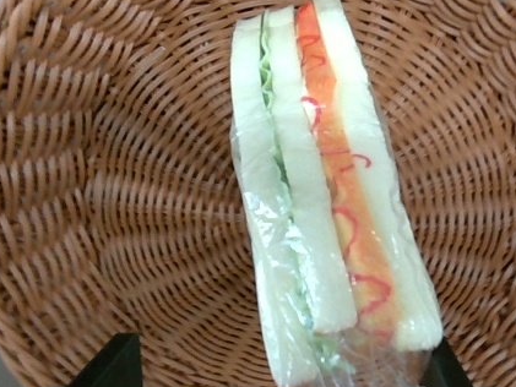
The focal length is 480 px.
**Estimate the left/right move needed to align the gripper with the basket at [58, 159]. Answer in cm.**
left: 11.2

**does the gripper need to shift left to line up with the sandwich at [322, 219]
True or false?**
False.

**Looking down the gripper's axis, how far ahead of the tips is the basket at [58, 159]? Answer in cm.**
7.3

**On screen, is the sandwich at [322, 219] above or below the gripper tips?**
Above.

